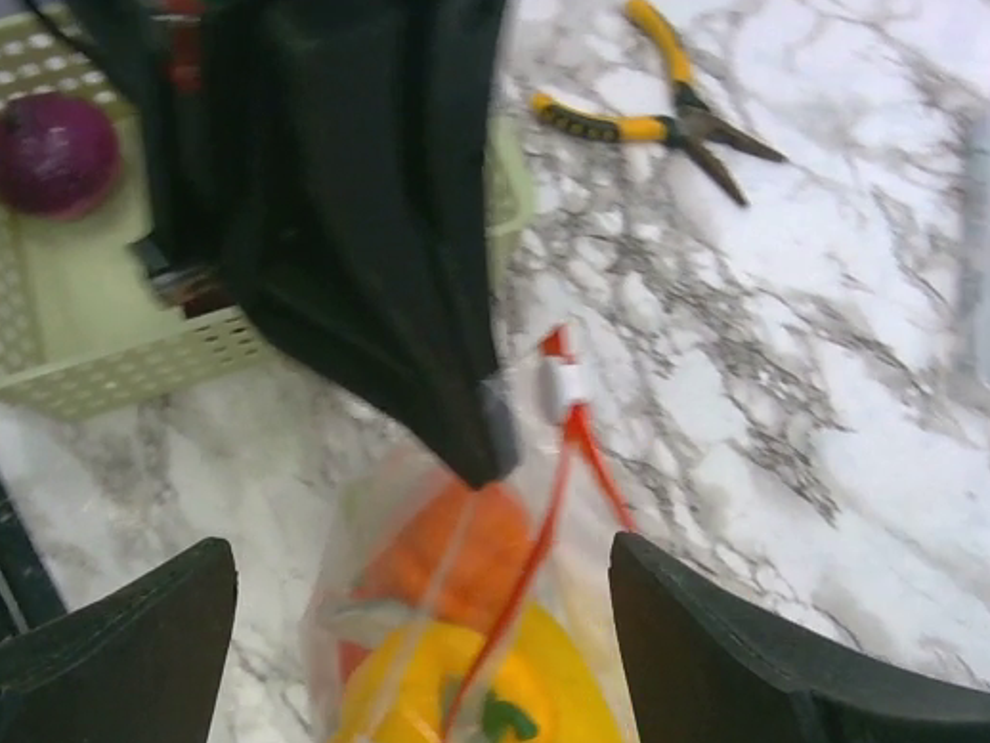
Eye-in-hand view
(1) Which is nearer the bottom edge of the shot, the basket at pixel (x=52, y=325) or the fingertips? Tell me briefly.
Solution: The fingertips are nearer the bottom of the shot than the basket at pixel (x=52, y=325).
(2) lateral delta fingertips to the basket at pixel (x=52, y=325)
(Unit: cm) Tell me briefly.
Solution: About 22.7 centimeters to the left.
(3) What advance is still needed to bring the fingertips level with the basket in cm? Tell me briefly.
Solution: Around 26.1 centimeters forward.
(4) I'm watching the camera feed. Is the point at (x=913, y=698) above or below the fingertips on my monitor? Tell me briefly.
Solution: The point at (x=913, y=698) appears below the fingertips in the frame.
